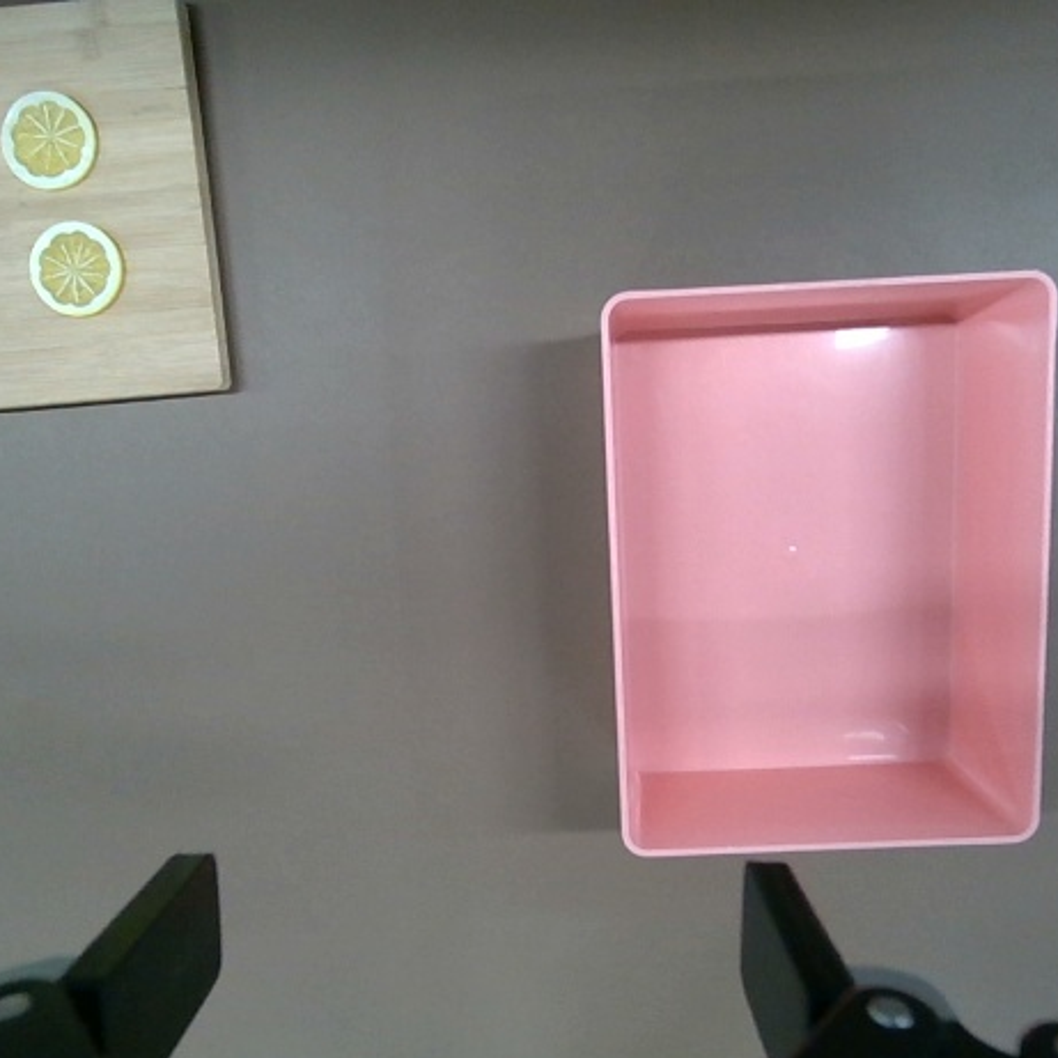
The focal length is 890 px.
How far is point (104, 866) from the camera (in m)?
0.642
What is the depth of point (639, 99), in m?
0.550
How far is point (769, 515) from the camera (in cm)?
58.8
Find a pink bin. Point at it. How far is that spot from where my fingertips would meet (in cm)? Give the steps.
Where the fingertips would meet: at (488, 877), depth ≈ 16.4 cm
Pink bin: at (829, 448), depth ≈ 57.9 cm
Forward = object depth − fingertip depth = 57.9 − 16.4 = 41.5 cm
Right of the fingertips ≈ 19.5 cm
Down from the fingertips ≈ -12.9 cm
Distance = √(forward² + right² + down²) = √(41.5² + 19.5² + (-12.9)²) = 47.6 cm
